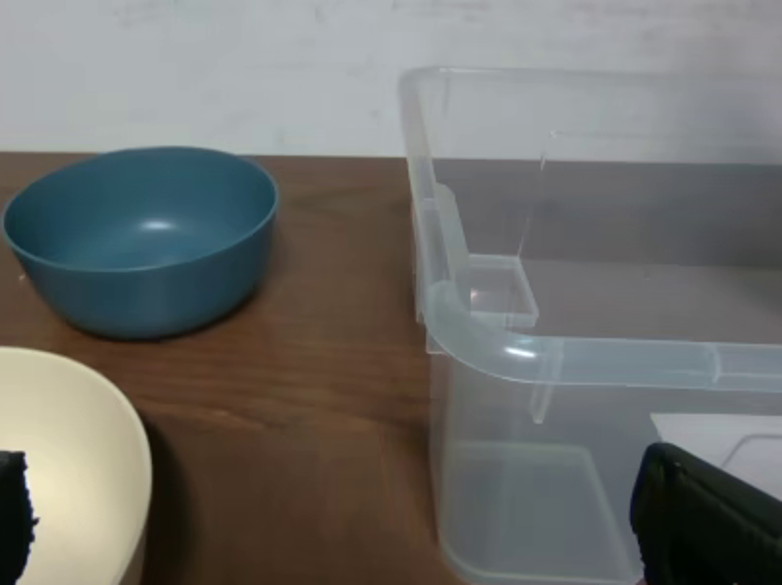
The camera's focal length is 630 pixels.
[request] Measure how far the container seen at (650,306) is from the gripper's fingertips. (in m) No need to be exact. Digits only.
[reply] 0.37
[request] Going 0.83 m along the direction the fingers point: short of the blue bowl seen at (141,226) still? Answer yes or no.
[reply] no
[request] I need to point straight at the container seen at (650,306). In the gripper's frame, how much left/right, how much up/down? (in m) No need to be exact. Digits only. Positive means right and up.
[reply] 0.21, -0.13
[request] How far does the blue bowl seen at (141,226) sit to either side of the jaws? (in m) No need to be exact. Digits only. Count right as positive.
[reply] -0.13
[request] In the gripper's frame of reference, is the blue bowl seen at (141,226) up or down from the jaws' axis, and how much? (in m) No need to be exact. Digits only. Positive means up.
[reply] -0.11
